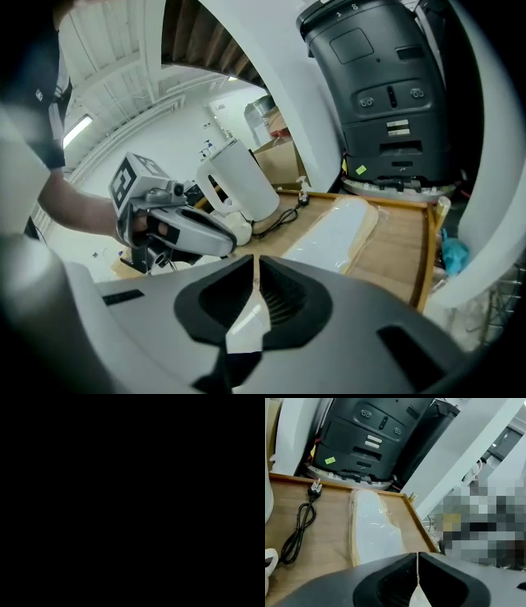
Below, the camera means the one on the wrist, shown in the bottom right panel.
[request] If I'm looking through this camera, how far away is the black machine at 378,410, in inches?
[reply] 20.4 inches
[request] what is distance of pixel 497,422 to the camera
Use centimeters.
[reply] 38.6 centimeters
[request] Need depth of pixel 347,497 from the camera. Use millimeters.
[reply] 299 millimeters
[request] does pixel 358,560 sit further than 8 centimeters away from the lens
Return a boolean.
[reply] true
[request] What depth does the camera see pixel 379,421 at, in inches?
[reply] 22.3 inches
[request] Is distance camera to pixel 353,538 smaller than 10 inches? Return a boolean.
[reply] true
